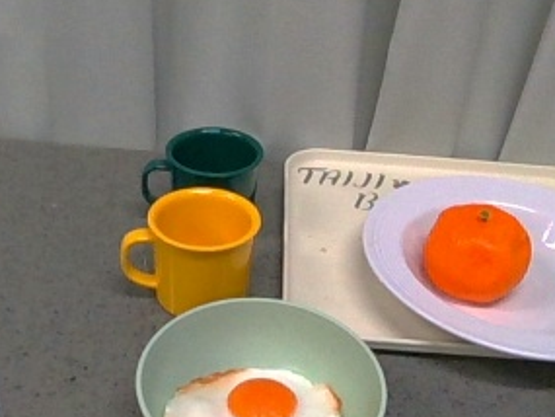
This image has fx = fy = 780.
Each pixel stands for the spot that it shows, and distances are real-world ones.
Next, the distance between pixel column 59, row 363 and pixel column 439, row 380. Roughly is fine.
about 10 inches

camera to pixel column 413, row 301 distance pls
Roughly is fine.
about 21 inches

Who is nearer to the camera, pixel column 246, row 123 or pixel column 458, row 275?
pixel column 458, row 275

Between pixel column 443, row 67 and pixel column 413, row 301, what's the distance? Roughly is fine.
about 10 inches

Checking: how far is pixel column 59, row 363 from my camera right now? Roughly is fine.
about 19 inches

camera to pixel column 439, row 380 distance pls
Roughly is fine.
about 20 inches

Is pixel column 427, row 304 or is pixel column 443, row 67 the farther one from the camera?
pixel column 443, row 67

